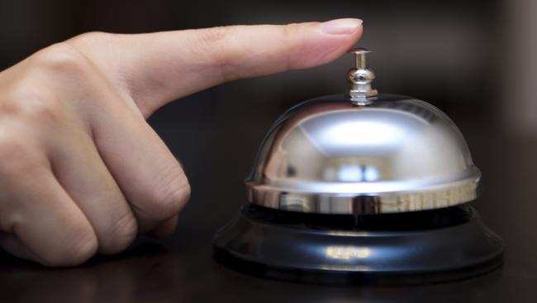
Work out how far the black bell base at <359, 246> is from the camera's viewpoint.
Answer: ~35.9 cm
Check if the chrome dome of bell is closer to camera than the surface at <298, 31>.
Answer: yes
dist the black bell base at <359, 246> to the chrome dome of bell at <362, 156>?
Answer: ~2.7 cm
